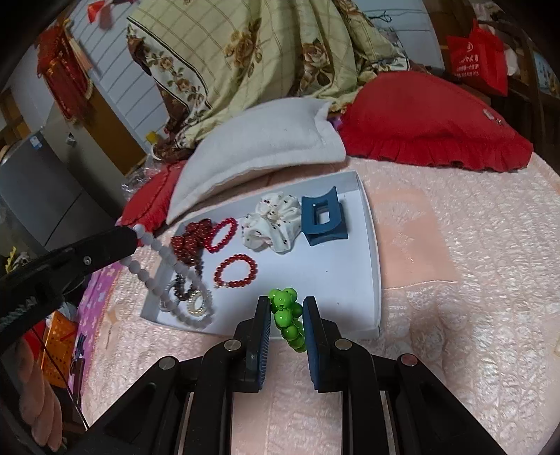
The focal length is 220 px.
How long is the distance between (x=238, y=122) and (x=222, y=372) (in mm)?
456

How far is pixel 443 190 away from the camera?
216 mm

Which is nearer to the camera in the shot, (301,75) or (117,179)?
(301,75)

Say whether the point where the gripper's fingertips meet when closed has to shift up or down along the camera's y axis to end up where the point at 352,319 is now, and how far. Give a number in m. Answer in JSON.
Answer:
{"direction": "down", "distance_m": 0.029}

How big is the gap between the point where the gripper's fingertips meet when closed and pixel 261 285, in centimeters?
12.8

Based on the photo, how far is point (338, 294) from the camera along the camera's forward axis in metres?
0.21

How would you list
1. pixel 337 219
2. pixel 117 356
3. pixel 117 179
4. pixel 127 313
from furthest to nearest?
pixel 117 179, pixel 127 313, pixel 117 356, pixel 337 219

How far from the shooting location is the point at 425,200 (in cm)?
22.2

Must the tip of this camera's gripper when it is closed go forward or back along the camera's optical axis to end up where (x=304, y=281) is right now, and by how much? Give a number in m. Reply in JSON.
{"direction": "forward", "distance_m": 0.104}

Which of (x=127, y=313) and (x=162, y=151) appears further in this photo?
(x=162, y=151)

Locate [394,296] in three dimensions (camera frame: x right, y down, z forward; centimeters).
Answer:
(10.4, 4.5, 17.8)

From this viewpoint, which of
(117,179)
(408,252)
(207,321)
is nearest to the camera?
(408,252)

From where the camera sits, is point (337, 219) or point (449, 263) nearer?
point (449, 263)

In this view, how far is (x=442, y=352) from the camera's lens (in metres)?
0.13

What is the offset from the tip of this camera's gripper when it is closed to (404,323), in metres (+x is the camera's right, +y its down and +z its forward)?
(0.106, 0.029, 0.030)

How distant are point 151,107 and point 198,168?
975 millimetres

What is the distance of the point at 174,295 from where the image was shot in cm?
29.7

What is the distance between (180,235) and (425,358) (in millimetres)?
423

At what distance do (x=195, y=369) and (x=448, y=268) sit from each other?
22.0cm

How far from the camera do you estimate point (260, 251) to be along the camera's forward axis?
0.29 meters

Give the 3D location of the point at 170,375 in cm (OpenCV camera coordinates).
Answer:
(-3.7, 4.3, 5.7)

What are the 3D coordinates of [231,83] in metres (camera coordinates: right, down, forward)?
(-0.204, -0.669, 0.667)

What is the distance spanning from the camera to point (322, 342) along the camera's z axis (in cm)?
7.9

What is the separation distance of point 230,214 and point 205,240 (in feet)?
0.20

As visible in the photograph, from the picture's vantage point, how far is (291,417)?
0.487 feet

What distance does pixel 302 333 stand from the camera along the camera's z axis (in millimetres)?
119

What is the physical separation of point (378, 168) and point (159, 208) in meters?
0.49
